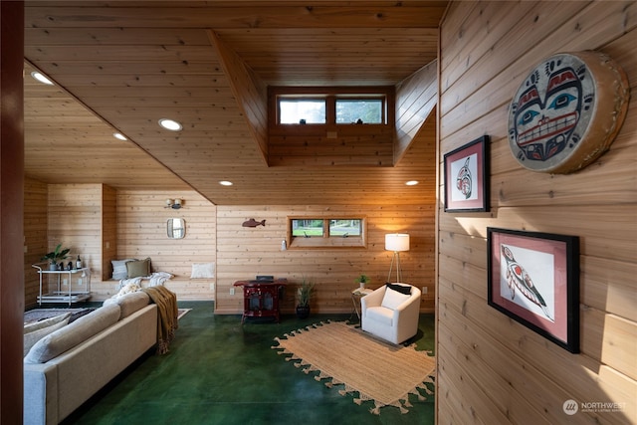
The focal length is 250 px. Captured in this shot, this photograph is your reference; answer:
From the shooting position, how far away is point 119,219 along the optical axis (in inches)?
224

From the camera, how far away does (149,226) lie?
18.7 feet

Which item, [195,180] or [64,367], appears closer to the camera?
[64,367]

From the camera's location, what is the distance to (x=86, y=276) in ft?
17.4

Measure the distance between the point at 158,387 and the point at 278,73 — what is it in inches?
142

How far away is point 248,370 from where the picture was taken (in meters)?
3.03

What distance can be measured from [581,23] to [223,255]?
5.02m

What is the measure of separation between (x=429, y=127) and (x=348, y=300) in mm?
3393

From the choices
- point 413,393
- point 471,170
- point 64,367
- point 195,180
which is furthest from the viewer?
point 195,180

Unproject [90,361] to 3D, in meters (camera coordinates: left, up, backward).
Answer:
(2.14, -1.40, -2.39)

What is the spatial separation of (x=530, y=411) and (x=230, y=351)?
346 centimetres

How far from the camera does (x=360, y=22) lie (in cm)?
157

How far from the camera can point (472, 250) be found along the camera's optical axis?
1.22 metres

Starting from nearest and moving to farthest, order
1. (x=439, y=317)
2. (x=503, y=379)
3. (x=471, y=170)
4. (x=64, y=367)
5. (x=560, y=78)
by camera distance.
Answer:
(x=560, y=78)
(x=503, y=379)
(x=471, y=170)
(x=439, y=317)
(x=64, y=367)

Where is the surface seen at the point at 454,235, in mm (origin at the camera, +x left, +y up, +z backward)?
(-739, -124, -1386)

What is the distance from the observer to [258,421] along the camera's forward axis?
2.27 meters

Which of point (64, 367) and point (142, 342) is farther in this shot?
point (142, 342)

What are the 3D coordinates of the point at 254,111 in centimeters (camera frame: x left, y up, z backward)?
(70, 110, -278)

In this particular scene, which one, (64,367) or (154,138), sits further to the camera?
(154,138)

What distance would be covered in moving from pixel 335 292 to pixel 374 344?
1.36m

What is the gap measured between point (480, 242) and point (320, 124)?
2575mm

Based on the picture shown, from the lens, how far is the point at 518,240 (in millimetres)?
910

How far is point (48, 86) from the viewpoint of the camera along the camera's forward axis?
115 inches
